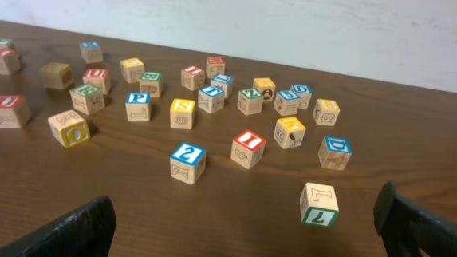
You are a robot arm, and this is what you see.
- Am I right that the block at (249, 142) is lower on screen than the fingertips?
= no
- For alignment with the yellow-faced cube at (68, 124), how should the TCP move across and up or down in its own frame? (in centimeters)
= 20.1 to the left, then 5.2 down
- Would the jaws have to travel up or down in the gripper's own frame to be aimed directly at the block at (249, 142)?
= down
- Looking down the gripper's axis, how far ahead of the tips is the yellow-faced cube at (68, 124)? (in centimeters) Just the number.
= 19.4
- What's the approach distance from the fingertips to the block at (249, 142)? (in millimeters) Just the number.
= 201
